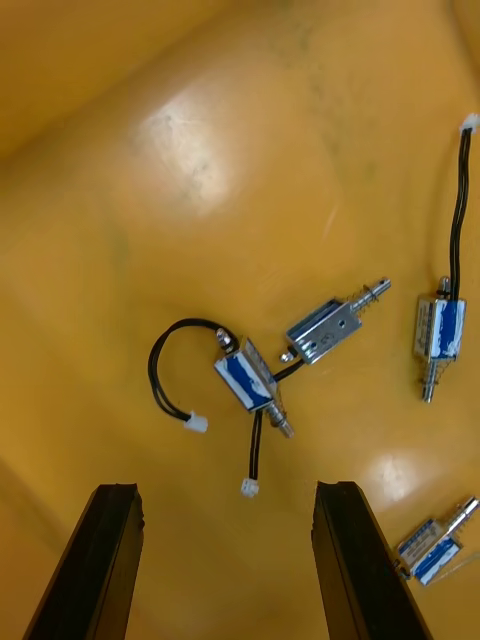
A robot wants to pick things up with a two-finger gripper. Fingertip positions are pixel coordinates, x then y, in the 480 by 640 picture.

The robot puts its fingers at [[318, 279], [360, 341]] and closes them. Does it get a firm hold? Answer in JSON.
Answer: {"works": true}

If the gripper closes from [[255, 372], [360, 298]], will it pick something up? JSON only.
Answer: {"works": false, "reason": "blocked"}

